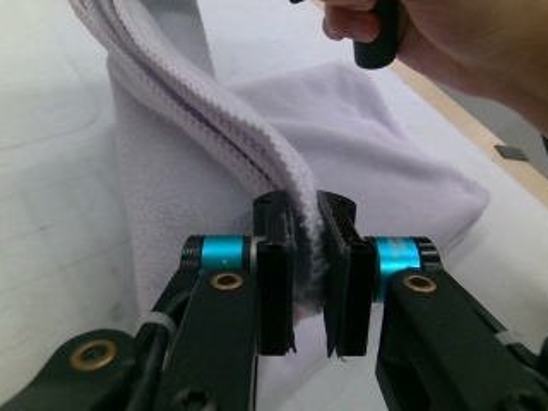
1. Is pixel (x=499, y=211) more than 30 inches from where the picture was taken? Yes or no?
No
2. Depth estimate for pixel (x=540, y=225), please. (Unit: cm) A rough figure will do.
34
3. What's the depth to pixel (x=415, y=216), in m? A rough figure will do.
0.26
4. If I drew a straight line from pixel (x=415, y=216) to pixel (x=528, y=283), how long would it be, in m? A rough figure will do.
0.11
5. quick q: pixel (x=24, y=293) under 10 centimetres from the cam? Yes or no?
No
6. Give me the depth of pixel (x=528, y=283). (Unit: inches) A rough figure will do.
11
